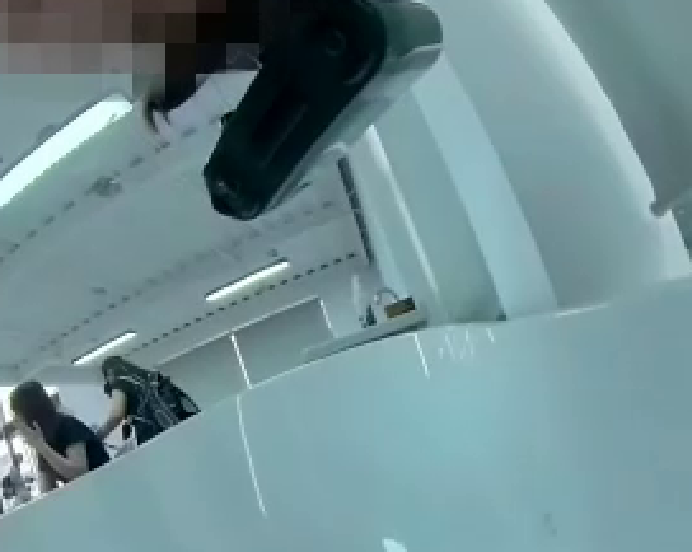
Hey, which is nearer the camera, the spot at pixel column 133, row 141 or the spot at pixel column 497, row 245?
spot at pixel column 497, row 245

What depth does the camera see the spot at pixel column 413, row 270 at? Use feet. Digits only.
7.1

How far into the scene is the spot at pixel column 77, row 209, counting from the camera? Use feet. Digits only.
9.5

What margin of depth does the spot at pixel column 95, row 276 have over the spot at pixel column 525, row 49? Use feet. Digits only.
11.2

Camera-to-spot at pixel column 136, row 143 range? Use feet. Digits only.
8.9

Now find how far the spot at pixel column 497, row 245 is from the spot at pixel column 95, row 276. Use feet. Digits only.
14.3

